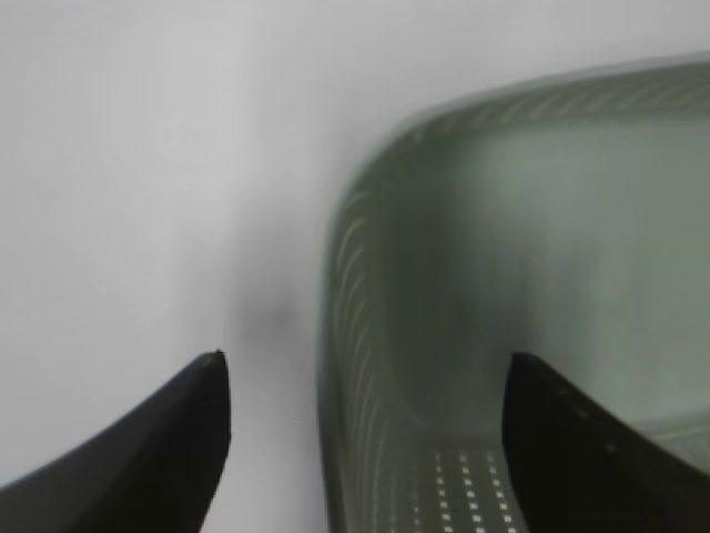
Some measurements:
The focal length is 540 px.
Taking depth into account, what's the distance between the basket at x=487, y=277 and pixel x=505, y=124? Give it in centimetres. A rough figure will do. Straight line: 6 centimetres.
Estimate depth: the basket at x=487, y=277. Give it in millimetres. Maybe 210 millimetres.
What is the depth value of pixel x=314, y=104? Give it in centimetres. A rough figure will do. 20 centimetres, roughly.
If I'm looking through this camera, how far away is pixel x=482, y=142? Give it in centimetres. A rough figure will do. Around 20 centimetres.
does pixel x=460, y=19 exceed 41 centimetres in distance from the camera No
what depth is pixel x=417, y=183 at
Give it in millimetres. Around 204 millimetres.
